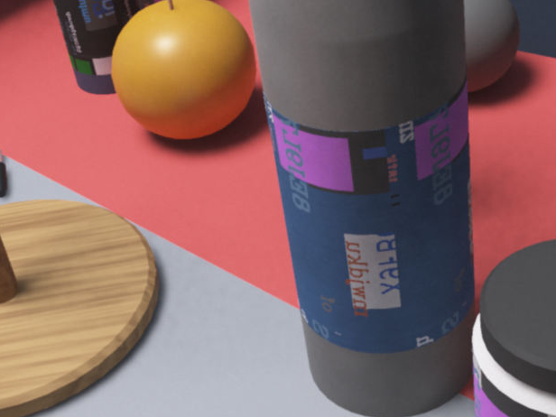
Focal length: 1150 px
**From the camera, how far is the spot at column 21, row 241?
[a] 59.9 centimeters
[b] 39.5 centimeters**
a

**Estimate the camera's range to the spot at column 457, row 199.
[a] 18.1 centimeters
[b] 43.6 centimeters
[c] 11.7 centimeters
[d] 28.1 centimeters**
b

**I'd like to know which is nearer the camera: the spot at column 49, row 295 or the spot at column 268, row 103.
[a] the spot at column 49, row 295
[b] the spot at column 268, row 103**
b

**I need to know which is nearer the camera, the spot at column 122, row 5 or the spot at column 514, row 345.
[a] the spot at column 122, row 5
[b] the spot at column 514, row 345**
b

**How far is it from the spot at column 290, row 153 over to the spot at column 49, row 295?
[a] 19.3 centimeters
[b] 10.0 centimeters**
a

